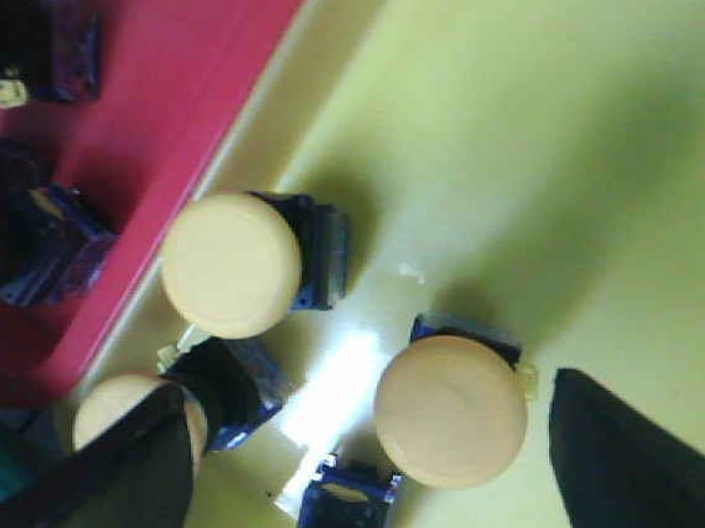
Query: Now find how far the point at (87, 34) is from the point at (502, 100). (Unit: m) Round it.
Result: 0.16 metres.
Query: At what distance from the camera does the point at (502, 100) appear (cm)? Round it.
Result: 22 centimetres.
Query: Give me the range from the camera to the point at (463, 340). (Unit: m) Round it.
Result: 0.17 metres.
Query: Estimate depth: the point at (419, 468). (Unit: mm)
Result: 167 millimetres.
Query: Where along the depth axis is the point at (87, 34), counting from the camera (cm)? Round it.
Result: 24 centimetres.
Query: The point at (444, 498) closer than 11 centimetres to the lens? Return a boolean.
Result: False
